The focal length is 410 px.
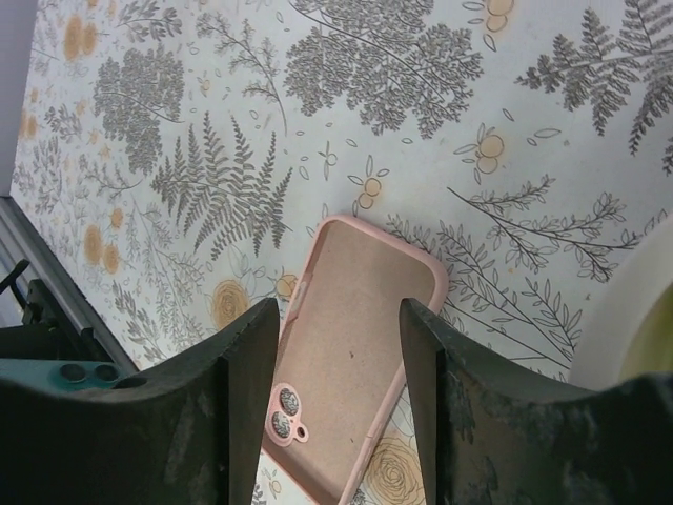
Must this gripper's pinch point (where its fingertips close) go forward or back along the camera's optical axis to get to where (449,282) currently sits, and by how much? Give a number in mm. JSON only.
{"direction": "forward", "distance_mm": 39}

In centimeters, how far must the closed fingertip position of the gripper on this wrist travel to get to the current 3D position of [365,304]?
6.7

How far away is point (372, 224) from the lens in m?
0.21

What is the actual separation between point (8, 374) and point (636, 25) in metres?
0.32

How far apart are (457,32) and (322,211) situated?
109 mm

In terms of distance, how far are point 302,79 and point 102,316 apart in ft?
1.00

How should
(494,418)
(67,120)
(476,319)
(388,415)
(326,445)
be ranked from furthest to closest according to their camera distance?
1. (67,120)
2. (326,445)
3. (388,415)
4. (476,319)
5. (494,418)

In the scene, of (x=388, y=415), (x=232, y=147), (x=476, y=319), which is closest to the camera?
(x=476, y=319)

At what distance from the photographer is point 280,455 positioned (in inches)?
9.72

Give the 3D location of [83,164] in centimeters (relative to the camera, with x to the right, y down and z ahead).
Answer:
(-26.2, -9.4, 41.5)

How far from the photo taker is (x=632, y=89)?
14.6 centimetres

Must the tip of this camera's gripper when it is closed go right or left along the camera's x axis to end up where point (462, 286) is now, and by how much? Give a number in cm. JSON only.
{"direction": "right", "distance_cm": 5.6}

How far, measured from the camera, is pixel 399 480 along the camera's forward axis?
20.5 cm

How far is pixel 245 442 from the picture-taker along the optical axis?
104 millimetres

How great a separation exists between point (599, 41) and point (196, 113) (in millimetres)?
252

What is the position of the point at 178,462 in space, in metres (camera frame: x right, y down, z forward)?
(-0.025, 0.032, 0.064)

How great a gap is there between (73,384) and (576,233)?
0.871 ft

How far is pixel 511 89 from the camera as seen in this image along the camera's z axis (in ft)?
0.56

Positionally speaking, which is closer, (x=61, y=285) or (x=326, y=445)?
(x=326, y=445)

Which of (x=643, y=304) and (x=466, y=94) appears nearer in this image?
(x=643, y=304)

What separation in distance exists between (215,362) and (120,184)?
0.34m

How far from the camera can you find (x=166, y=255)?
0.33 metres

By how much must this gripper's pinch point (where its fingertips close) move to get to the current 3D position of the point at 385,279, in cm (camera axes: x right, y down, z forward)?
(2.4, -0.8, 5.8)

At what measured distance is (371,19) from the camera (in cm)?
21.0

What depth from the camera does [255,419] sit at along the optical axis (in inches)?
4.51

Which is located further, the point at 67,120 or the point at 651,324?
the point at 67,120

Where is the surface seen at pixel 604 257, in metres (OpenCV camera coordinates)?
(0.098, 0.000, 0.152)
